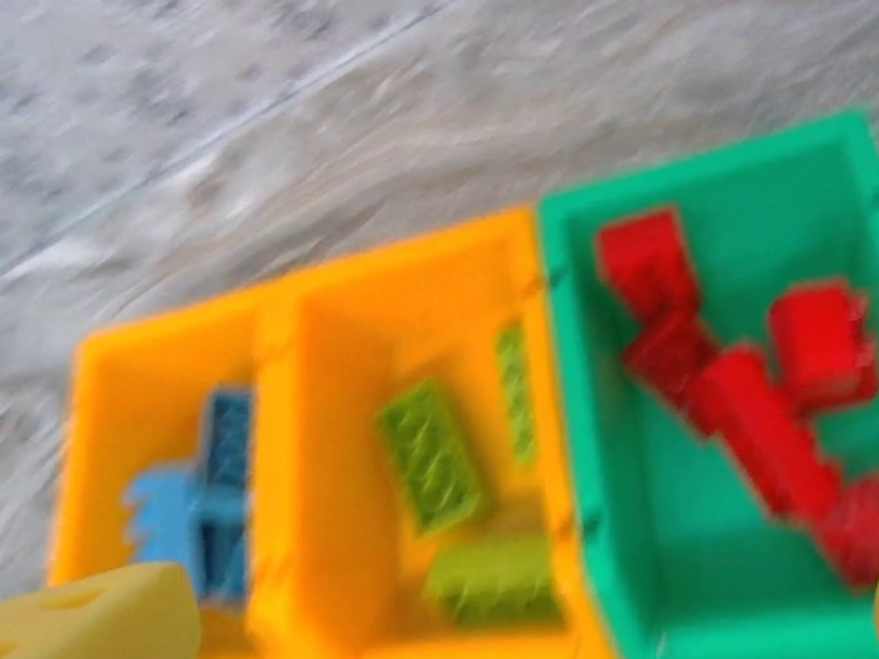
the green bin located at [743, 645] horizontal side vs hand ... right
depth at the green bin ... 232 mm
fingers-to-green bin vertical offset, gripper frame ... down by 124 mm
